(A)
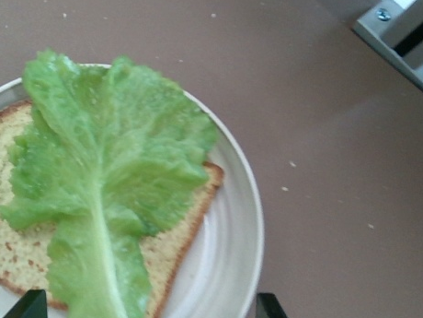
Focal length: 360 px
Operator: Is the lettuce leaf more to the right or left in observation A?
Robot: Left
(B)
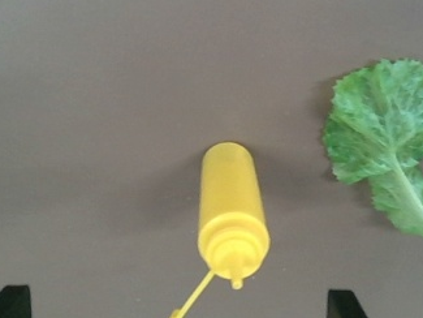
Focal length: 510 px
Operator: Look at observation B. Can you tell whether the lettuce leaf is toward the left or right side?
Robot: Right
